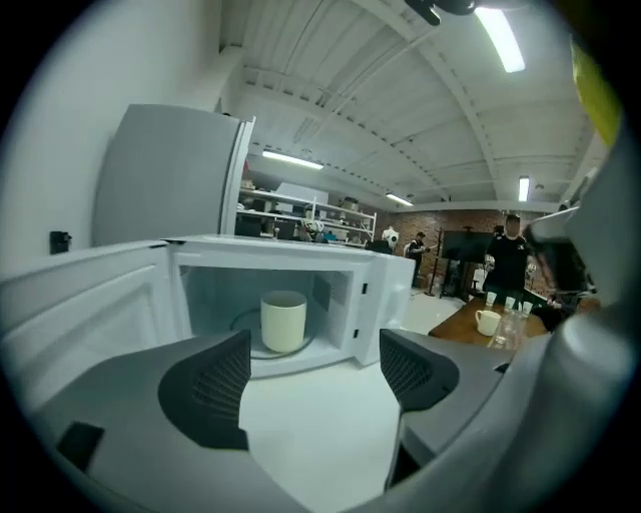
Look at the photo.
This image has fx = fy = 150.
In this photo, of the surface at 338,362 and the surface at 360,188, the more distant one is the surface at 360,188.
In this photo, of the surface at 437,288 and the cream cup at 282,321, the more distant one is the surface at 437,288.
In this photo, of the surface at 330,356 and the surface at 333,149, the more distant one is the surface at 333,149.
